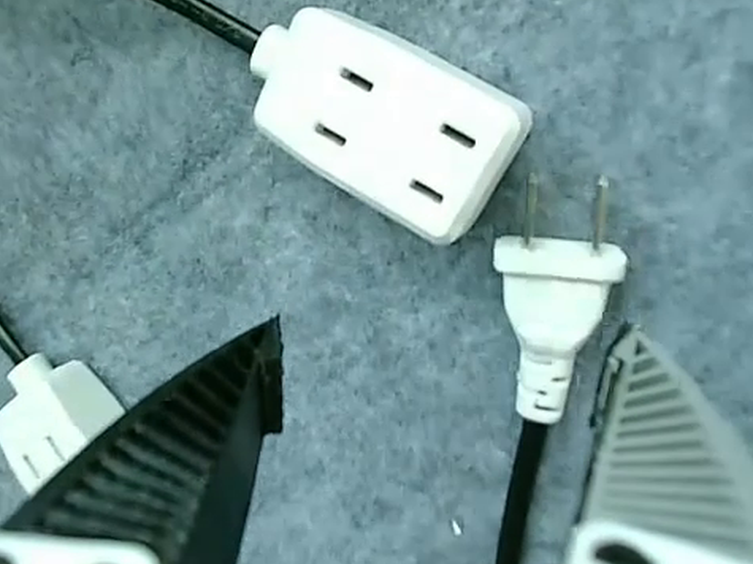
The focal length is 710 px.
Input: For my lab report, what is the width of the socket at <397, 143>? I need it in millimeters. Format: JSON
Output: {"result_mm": 31}
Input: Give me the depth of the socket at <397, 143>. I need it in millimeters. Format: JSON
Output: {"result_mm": 137}
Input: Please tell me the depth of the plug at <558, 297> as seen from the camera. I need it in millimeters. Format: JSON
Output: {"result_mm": 143}
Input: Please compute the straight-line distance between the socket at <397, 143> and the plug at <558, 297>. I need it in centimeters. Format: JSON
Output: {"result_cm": 4.5}
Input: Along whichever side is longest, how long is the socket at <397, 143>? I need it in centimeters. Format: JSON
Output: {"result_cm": 5.7}
